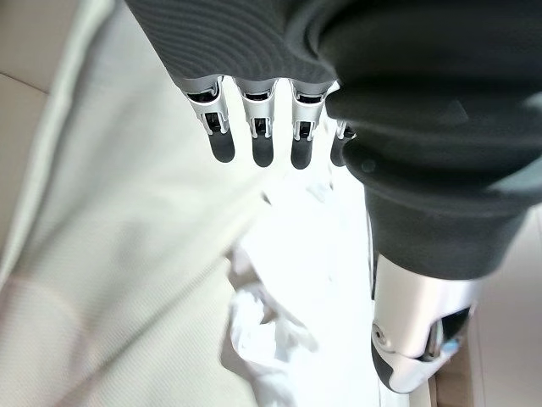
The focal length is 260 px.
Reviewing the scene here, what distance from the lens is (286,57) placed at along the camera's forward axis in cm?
7.7

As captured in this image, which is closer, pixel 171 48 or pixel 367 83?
pixel 367 83

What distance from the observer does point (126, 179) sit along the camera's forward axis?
0.998 ft

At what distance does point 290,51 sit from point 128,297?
288 millimetres

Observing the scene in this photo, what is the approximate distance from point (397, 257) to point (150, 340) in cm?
27.8

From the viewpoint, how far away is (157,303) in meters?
0.276

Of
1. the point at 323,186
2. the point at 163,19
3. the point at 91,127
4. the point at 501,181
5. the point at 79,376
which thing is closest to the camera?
the point at 501,181

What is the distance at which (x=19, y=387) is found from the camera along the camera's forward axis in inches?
9.85

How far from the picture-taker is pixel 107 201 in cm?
29.7

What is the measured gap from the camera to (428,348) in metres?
0.077

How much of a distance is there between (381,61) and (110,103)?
1.344 ft

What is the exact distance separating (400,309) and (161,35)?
0.340 feet

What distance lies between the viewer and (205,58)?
85 mm

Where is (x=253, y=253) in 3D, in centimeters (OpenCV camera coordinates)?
(-3.3, 4.6, 34.7)

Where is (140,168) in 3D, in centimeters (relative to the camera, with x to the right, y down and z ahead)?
(-16.1, -5.9, 30.8)

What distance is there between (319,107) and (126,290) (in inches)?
10.37

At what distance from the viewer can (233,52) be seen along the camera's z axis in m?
0.079

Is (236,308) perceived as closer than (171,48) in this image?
No

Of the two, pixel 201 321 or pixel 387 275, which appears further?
pixel 201 321

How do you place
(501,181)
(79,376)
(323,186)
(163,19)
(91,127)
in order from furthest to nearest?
(323,186), (91,127), (79,376), (163,19), (501,181)

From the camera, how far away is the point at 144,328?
0.268 m

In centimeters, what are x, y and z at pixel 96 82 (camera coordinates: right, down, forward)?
(-25.9, -19.3, 37.5)

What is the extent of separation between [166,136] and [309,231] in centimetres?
26.8
